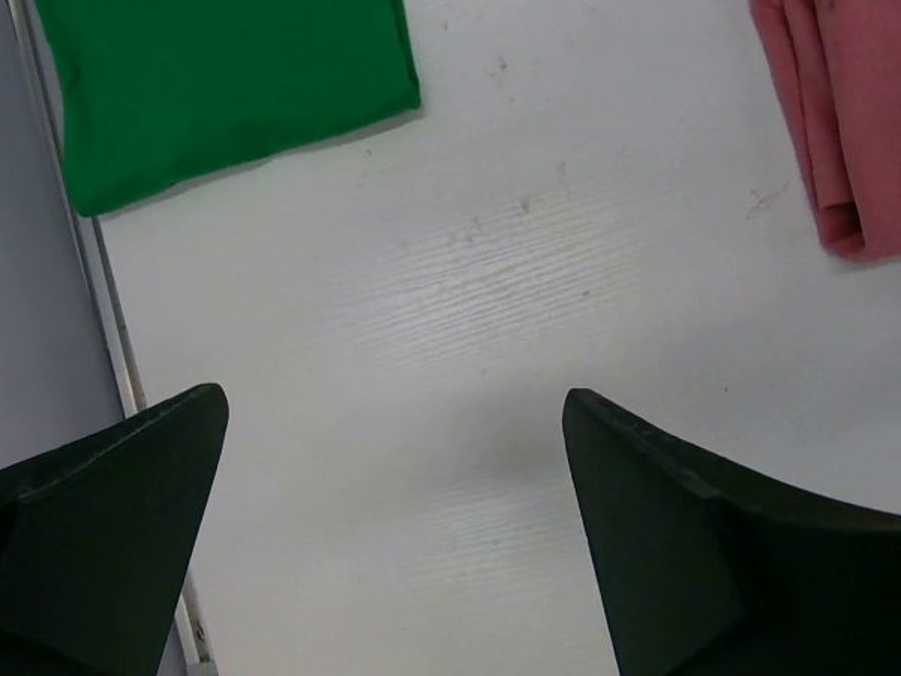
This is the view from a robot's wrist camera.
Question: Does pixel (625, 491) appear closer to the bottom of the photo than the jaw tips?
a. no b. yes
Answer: b

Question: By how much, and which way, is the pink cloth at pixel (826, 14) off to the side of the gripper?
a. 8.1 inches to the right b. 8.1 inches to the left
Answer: a

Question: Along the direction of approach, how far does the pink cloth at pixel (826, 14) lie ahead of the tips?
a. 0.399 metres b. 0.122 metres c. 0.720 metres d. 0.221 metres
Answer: d

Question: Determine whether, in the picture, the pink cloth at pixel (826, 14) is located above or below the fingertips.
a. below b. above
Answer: b

